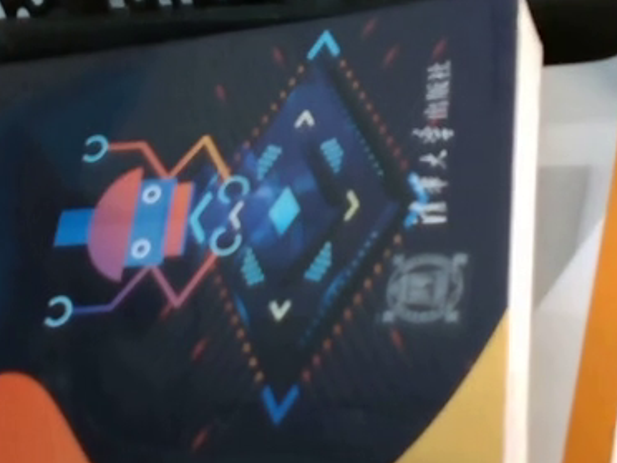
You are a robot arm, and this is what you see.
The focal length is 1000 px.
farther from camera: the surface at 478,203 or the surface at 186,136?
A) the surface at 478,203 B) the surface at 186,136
B
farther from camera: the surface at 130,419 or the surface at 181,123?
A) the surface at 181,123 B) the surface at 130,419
A
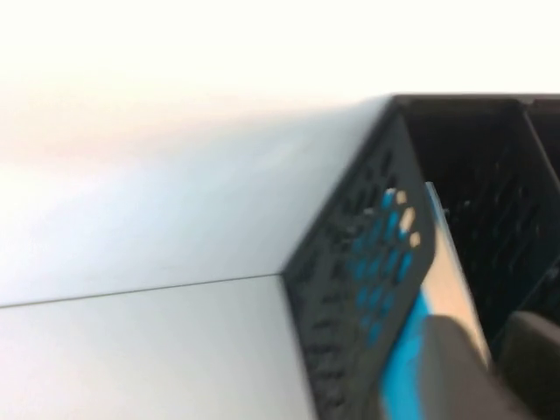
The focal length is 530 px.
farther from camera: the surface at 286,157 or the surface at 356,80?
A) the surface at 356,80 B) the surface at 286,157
B
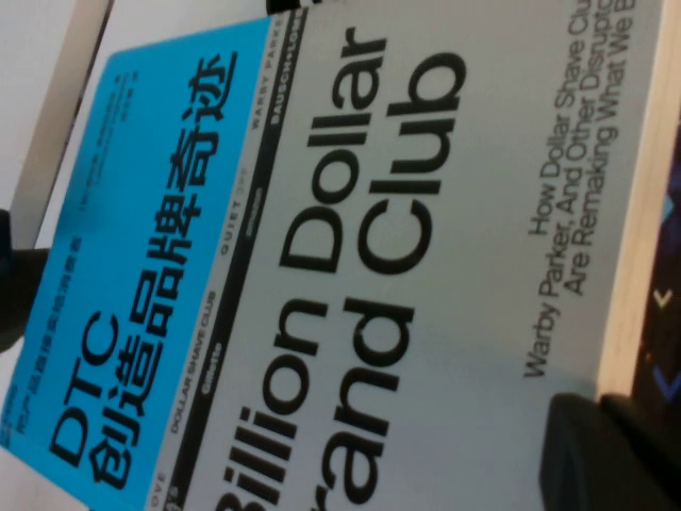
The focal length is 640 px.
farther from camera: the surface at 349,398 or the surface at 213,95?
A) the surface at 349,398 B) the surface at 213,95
B
